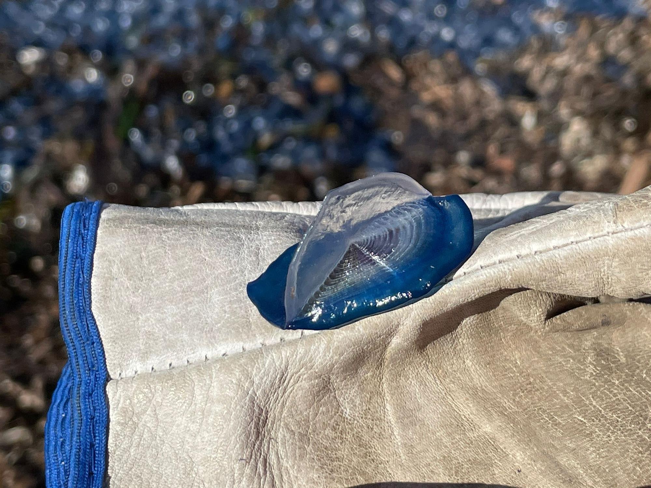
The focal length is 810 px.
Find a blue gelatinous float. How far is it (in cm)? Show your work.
Pixel: (366, 255)
Opposite edges: (258, 307), (465, 204)
Span in pixels = √((465 − 258)² + (307 − 204)²) = 231 px
Physical span ≈ 5.6 cm
Distance = focal length × physical span ÷ span in pixels = 810 × 5.6 ÷ 231 = 19.6 cm
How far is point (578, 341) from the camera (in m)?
0.210
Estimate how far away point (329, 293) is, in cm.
19.0
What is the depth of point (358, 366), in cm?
20.4
